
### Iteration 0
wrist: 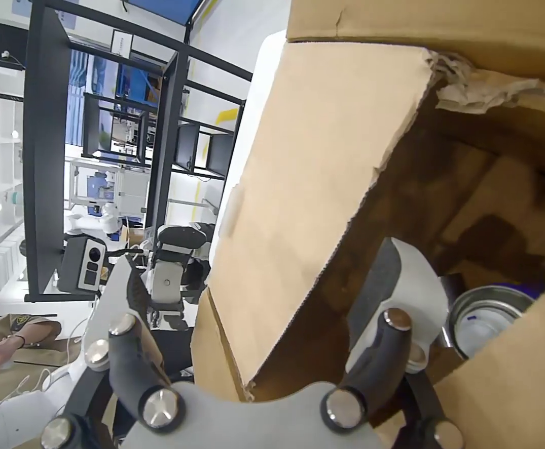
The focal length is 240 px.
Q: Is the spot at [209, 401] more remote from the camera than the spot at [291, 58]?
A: No
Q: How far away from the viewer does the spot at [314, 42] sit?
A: 5.3 inches
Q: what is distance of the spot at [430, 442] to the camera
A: 2.5 inches

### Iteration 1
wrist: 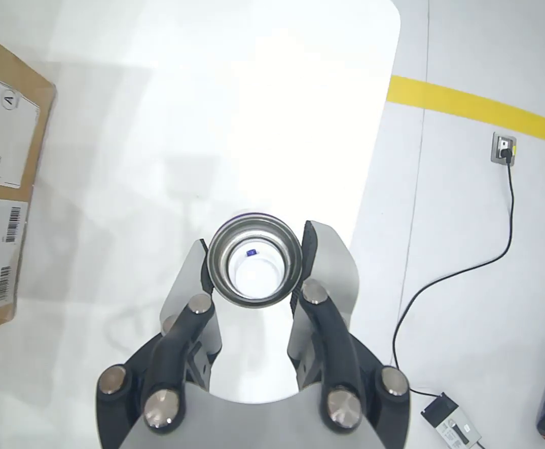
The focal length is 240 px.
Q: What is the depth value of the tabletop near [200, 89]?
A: 9.1 inches
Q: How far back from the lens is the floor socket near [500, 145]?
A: 38.6 inches
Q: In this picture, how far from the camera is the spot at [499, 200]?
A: 38.7 inches
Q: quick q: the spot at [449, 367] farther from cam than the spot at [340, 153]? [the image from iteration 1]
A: Yes
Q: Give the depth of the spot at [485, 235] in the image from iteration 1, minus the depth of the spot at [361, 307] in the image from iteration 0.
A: 34.7 inches
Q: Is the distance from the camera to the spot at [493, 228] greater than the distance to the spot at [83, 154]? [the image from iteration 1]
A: Yes
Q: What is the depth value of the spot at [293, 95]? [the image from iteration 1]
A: 9.6 inches
